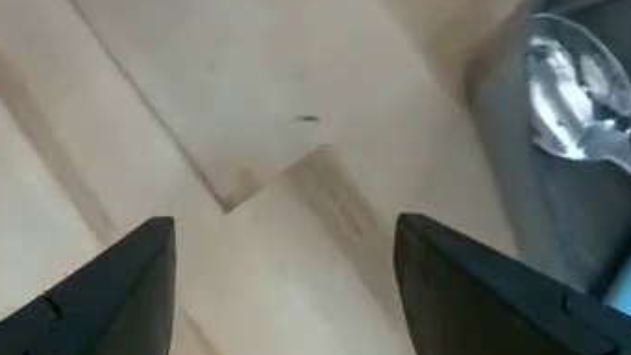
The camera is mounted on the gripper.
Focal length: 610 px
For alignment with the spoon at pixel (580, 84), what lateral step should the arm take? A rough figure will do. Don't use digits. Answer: nine centimetres right
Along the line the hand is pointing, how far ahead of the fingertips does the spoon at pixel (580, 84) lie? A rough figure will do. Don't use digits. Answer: eight centimetres
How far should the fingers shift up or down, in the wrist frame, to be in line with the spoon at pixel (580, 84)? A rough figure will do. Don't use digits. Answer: one centimetre up
